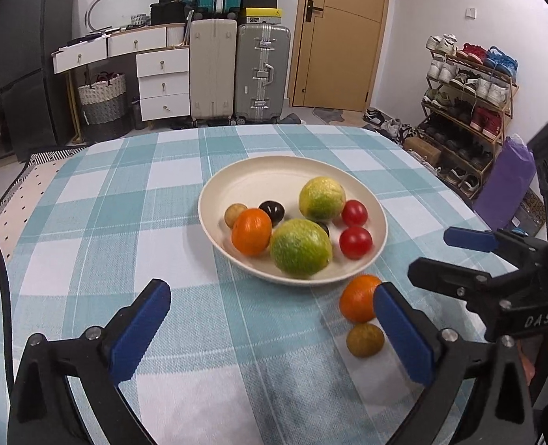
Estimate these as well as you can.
need distance pixel column 229, row 22 to pixel column 142, row 395
(Unit: cm) Roughly is fine.
Approx. 168 cm.
With the bench at column 93, row 217 as zero, what's the depth of pixel column 354, row 107 (cm)? Roughly is fine.
Approx. 204 cm.
What depth does the camera see pixel column 229, row 22 at (cm)? Roughly is fine.
Approx. 110 cm.
Please identify which of pixel column 293, row 267 and pixel column 293, row 18 is nearest the camera.
Pixel column 293, row 267.
Which one is deeper in the image, pixel column 247, row 81 or pixel column 314, row 268?
Pixel column 247, row 81.
From where this photo was taken, how far away is pixel column 142, row 395 (cm)? Roughly is fine.
Approx. 12 cm.
Checking: how far is pixel column 247, row 81 from the bench at column 93, row 217 (cm)? Roughly is fine.
Approx. 148 cm.
